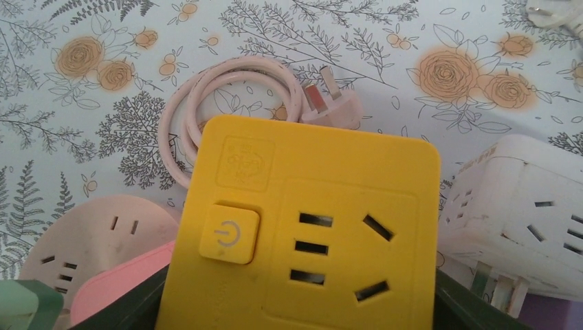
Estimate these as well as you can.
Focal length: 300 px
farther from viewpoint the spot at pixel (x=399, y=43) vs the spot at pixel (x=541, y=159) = spot at pixel (x=399, y=43)
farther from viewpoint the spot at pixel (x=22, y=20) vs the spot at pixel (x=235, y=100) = spot at pixel (x=22, y=20)
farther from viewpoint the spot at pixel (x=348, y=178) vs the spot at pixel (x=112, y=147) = spot at pixel (x=112, y=147)
